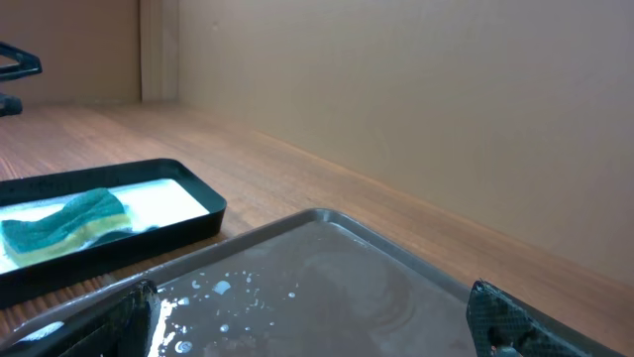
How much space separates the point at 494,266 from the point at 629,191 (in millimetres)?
210

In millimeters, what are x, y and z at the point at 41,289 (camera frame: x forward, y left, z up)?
(293, 251, -103)

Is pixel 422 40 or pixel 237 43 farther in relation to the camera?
pixel 237 43

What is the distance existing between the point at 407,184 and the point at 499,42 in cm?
29.2

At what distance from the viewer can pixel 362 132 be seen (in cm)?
68.9

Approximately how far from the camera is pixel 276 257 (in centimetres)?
40.3

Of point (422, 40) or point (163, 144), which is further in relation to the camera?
point (163, 144)

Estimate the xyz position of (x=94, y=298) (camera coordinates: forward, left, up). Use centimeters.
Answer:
(29.1, 20.0, -11.1)

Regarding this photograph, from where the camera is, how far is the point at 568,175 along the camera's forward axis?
19.13 inches

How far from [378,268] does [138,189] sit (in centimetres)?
36.8

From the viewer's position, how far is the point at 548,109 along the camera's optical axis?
48.2 cm

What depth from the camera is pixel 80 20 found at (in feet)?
2.626

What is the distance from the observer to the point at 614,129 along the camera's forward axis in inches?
17.39

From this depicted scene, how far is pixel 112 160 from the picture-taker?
1.862 feet

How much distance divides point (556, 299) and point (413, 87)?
398mm

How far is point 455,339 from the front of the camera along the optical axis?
331 millimetres

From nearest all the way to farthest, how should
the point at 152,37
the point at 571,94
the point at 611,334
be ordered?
the point at 611,334 → the point at 571,94 → the point at 152,37
